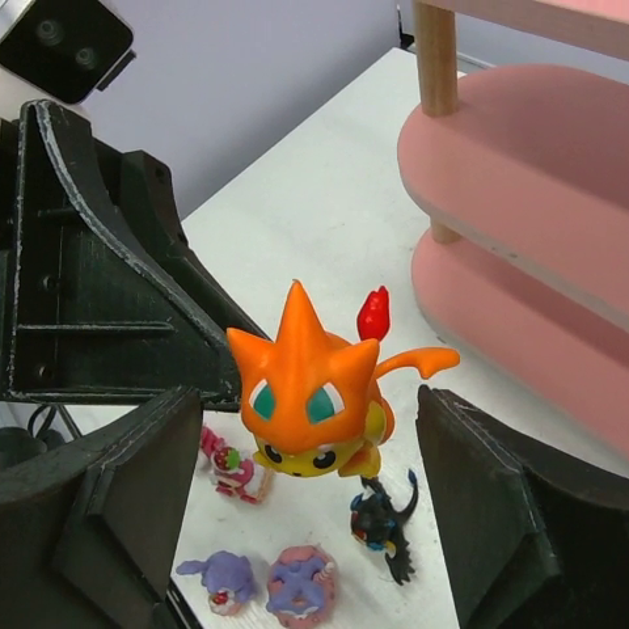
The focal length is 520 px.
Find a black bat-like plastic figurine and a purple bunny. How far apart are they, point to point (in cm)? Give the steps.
Black bat-like plastic figurine: pixel (379, 524), depth ≈ 40.0 cm
Purple bunny: pixel (227, 573), depth ≈ 41.1 cm
Gap across the image ≈ 12.8 cm
Depth gap = 41.1 − 40.0 = 1.1 cm
Total distance = √(gap across the image² + depth gap²) = √(12.8² + 1.1²) = 12.8 cm
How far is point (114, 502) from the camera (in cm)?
8.9
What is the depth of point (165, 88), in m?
0.652
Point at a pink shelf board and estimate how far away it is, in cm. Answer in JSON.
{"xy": [591, 180], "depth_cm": 35.0}
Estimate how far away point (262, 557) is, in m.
0.462
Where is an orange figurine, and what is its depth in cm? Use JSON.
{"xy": [315, 409], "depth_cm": 12.7}
